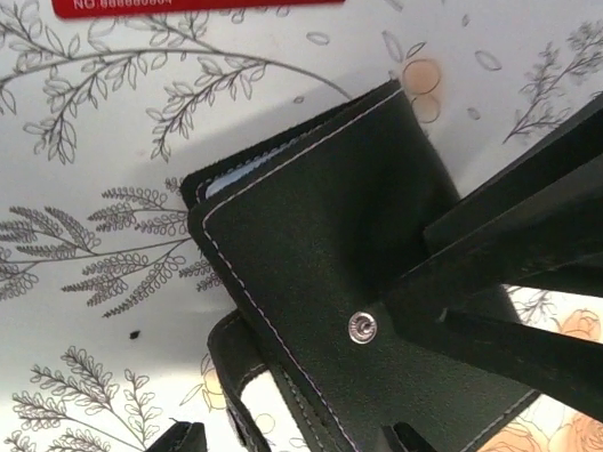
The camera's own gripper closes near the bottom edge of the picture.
Question: Can you confirm the jaws are lined up with the card holder at (x=305, y=232) to within 5 cm? Format: JSON
Answer: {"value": true}

Question: If we only count the gripper's forward direction, how far is the card holder at (x=305, y=232) from the fingertips? Use cm. No need to be exact. Format: JSON
Answer: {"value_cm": 5}

